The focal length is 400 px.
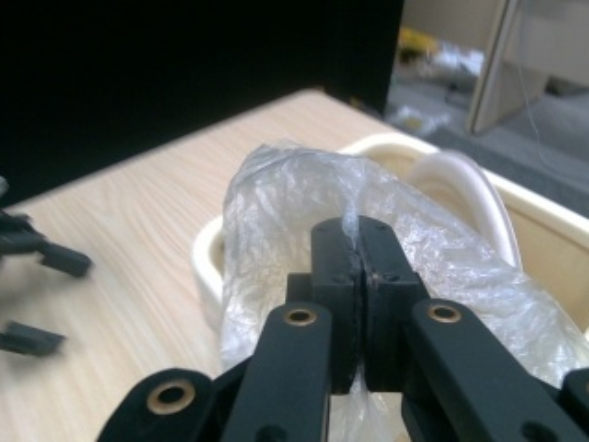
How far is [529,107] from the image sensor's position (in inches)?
69.20

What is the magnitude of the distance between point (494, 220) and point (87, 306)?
330 millimetres

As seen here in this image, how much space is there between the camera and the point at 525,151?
153.0cm

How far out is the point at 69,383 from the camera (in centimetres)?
29.8

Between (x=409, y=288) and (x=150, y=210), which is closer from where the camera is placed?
(x=409, y=288)

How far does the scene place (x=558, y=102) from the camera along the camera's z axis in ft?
5.91

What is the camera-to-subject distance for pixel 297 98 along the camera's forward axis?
0.61m

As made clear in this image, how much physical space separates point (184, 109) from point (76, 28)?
0.989 ft

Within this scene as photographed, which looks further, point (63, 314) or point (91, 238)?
point (91, 238)

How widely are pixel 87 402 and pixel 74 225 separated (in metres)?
0.20

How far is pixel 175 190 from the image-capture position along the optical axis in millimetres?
456

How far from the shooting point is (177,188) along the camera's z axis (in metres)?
0.46

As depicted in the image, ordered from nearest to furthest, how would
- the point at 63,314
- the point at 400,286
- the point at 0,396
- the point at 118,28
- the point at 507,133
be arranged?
the point at 400,286 → the point at 0,396 → the point at 63,314 → the point at 118,28 → the point at 507,133

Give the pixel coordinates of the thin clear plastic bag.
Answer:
(308, 209)

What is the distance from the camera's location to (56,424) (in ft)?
0.91

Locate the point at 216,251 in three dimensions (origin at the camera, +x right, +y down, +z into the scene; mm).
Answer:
(-36, 14, 189)

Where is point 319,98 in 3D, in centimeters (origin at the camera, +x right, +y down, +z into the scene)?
(3.8, -18.6, 60.7)

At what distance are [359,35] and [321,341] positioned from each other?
4.685 ft
